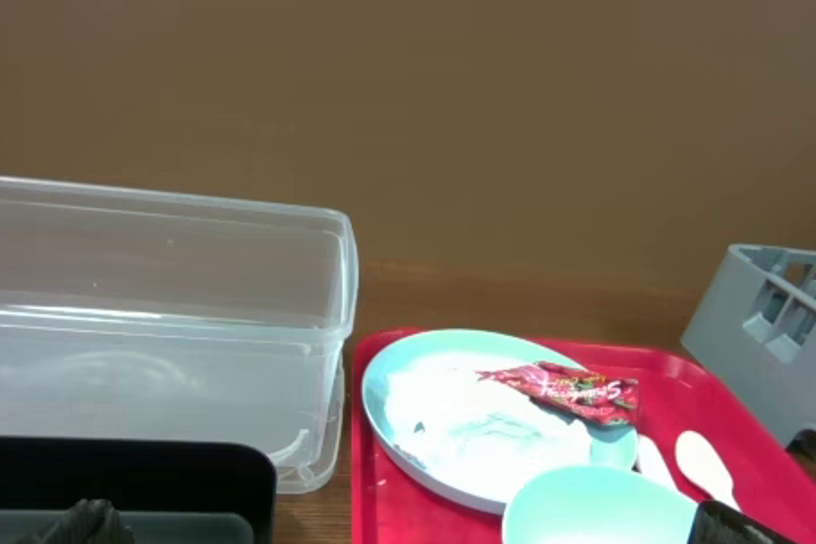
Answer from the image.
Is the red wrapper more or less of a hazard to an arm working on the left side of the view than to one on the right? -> less
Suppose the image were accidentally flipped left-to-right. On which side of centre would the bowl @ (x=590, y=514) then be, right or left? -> left
